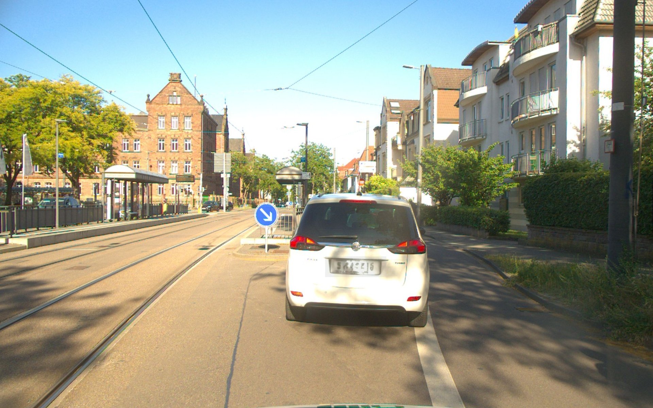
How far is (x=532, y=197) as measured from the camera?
738 inches

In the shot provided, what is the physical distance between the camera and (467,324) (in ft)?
24.0

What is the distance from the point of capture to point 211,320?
7.21 metres

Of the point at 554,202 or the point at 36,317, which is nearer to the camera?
the point at 36,317

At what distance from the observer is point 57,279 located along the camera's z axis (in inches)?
426

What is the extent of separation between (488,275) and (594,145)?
577 inches

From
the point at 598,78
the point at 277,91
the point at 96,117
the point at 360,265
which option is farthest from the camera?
the point at 96,117

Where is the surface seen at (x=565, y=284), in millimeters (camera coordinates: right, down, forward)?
(3913, 1340, 9183)

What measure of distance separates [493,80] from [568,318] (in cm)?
2909

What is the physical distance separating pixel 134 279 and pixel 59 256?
5.99m

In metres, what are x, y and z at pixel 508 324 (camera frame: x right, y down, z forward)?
(2.37, 1.59, 7.39)

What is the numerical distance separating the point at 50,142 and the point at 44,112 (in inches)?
305

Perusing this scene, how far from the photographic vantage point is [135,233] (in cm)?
2606

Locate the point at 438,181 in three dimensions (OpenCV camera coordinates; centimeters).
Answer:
(674, -115, 3467)

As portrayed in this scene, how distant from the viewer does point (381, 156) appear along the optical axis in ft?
235

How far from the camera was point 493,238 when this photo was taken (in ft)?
75.9

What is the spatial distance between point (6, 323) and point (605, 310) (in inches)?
309

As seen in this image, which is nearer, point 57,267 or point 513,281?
point 513,281

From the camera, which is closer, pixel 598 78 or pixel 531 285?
pixel 531 285

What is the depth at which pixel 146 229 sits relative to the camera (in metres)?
29.2

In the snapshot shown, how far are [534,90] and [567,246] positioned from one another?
14.0 metres

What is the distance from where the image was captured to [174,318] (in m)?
7.24

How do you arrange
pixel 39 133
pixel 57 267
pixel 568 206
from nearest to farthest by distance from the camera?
pixel 57 267 < pixel 568 206 < pixel 39 133
